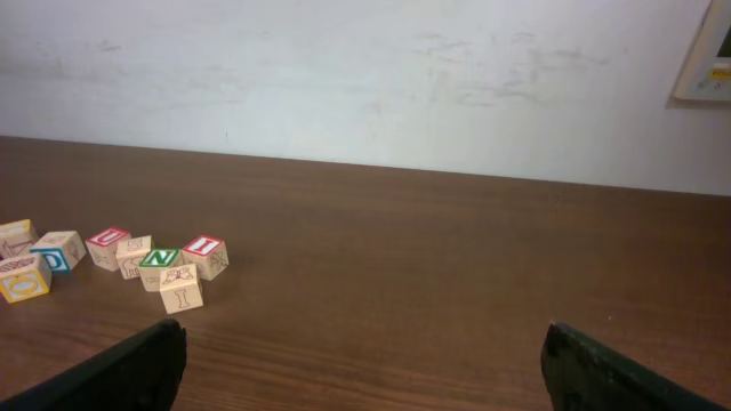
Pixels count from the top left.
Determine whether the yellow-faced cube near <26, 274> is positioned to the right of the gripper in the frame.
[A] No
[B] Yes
[A]
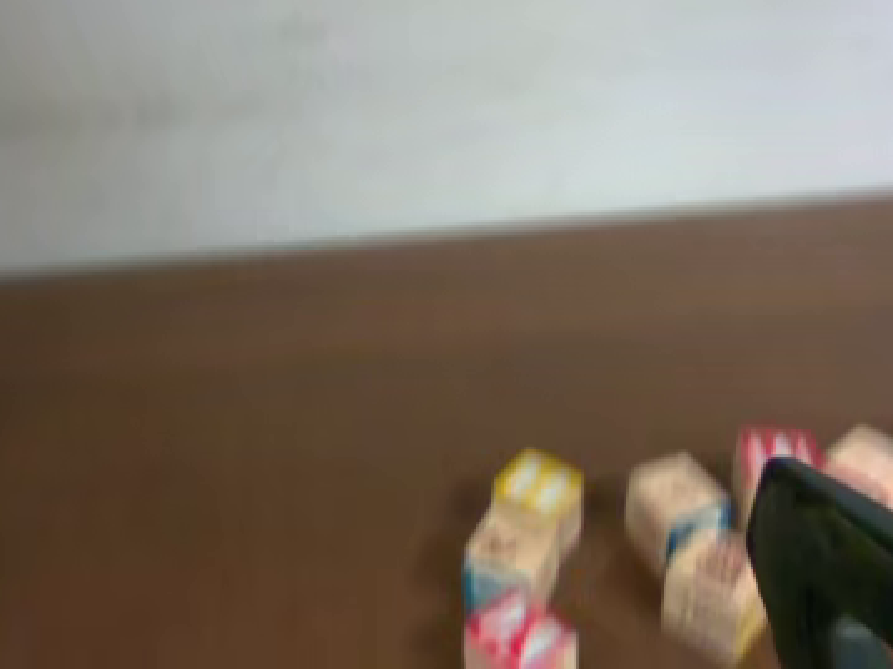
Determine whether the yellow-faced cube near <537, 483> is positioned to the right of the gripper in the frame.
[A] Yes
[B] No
[A]
